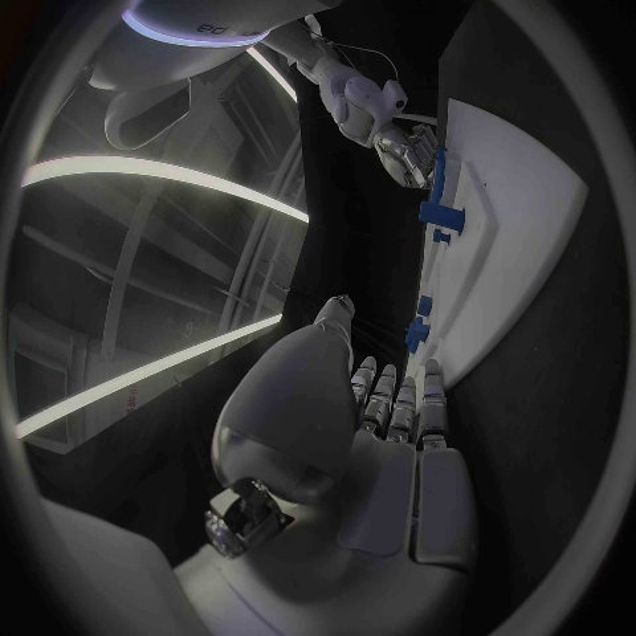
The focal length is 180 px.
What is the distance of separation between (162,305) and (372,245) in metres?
2.318

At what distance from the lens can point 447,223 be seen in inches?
4.56

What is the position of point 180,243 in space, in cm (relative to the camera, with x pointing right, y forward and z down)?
(-162.1, 166.6, -71.6)

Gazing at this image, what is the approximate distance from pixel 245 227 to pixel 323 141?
1.679m

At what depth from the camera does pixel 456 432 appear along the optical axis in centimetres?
8.3

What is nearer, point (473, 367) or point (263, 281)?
point (473, 367)

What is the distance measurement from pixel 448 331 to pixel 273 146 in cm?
346.6

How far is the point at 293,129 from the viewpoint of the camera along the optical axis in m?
2.648

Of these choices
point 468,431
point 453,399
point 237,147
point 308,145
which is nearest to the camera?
point 468,431

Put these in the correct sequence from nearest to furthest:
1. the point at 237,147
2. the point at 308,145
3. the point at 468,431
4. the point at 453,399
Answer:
the point at 468,431, the point at 453,399, the point at 308,145, the point at 237,147

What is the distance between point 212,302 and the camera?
224.7 centimetres

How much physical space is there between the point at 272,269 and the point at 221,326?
3.291ft

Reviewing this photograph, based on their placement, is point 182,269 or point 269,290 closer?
point 182,269

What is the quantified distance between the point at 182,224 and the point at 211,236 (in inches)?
16.66

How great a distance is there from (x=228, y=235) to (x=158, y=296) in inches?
44.85

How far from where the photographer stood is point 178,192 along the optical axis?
4.811ft

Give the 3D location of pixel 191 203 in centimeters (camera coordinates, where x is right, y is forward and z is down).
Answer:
(-151.5, 164.4, -110.2)

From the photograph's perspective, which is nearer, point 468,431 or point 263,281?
point 468,431

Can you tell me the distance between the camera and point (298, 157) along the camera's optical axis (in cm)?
255.1

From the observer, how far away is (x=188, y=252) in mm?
1782

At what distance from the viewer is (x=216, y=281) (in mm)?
2235

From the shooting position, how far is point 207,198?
1.798m

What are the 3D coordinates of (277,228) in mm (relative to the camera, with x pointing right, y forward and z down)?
(-642, 2594, -1122)
